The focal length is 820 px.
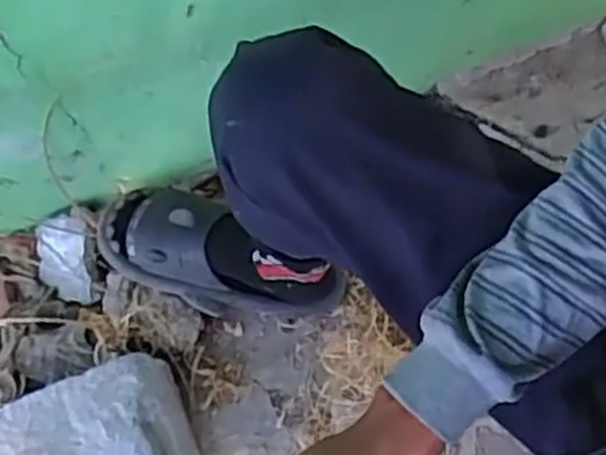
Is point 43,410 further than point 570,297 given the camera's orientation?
Yes

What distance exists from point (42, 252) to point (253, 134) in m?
0.636

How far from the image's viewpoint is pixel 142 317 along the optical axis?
1013 mm

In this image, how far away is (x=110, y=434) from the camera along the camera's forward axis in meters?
0.942

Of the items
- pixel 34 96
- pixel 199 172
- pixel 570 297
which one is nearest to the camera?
pixel 570 297

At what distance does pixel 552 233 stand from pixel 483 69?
0.638m

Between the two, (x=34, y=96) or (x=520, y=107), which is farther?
(x=520, y=107)

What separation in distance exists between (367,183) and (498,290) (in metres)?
0.105

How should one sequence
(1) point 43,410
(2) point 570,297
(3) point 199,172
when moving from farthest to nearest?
(3) point 199,172
(1) point 43,410
(2) point 570,297

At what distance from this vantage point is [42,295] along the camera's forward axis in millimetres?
1069

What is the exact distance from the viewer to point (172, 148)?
1.039m

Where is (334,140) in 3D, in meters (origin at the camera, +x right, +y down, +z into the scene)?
(0.020, -0.053, 0.495)

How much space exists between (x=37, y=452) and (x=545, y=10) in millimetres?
794

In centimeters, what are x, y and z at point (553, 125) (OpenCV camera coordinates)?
(32.2, -13.2, 101.7)

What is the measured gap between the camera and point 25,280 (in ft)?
3.542

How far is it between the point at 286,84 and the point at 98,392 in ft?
1.916

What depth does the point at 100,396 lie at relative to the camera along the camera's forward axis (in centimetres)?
95.9

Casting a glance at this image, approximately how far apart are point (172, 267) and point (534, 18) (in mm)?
545

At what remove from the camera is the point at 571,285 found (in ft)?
1.496

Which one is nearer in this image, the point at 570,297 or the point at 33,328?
the point at 570,297

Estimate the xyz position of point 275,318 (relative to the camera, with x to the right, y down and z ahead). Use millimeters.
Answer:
(-32, 113, 1026)

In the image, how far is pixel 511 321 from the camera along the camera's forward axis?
45.5 centimetres

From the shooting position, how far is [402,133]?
50.2 centimetres
